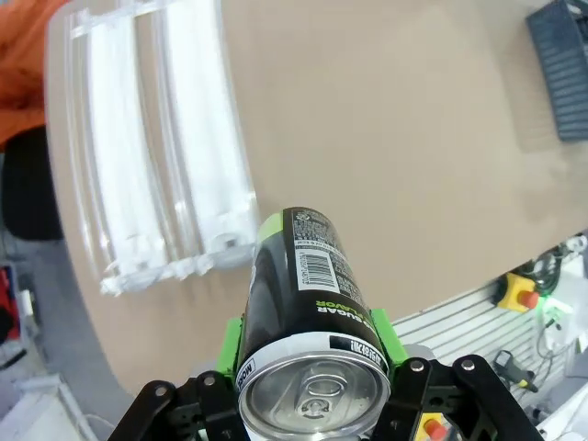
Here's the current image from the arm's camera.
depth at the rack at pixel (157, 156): 38.0 cm
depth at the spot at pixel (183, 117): 38.0 cm
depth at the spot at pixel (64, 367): 120.3 cm
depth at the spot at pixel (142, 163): 37.7 cm
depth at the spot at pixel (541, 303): 68.6 cm
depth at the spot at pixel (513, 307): 61.5 cm
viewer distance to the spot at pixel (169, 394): 9.4 cm
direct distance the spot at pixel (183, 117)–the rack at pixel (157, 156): 5.9 cm
